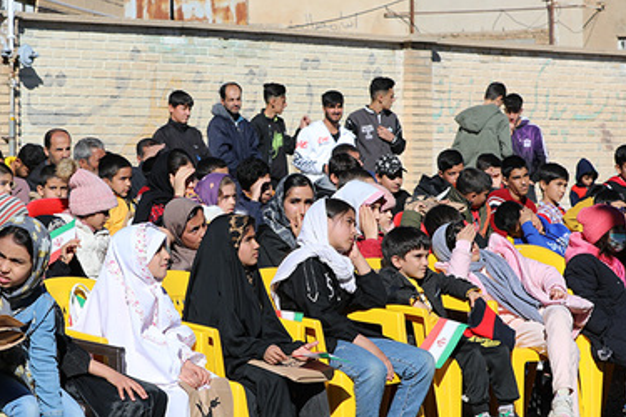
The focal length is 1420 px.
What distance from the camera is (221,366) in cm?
769

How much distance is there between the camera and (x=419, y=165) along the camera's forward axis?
1792 centimetres

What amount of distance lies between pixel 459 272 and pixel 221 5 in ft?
64.6

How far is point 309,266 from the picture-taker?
839cm

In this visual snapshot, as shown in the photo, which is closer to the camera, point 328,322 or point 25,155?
point 328,322

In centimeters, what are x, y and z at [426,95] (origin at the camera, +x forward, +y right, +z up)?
(1811, 143, 142)

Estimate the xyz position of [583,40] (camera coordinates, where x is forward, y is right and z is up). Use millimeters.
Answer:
(32043, 5991, 3709)

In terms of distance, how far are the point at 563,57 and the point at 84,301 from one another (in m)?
13.4

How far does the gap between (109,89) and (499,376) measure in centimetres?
802

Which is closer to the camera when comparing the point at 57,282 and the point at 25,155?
the point at 57,282

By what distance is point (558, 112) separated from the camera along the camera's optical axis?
19.7m

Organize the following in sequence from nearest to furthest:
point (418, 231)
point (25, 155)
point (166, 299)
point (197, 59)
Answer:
1. point (166, 299)
2. point (418, 231)
3. point (25, 155)
4. point (197, 59)

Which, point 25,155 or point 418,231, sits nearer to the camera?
point 418,231

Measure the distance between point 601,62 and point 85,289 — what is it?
13925 mm

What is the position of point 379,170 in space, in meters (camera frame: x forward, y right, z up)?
(11.80, 0.55, 0.31)

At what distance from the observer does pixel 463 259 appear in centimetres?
944

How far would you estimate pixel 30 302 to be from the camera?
6.59 meters

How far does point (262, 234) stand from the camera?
357 inches

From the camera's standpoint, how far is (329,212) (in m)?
8.38

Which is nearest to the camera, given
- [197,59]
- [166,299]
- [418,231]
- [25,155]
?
[166,299]

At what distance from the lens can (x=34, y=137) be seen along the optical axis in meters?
15.1

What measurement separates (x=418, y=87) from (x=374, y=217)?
8.66 metres

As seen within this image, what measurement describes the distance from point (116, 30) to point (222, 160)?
13.7 feet
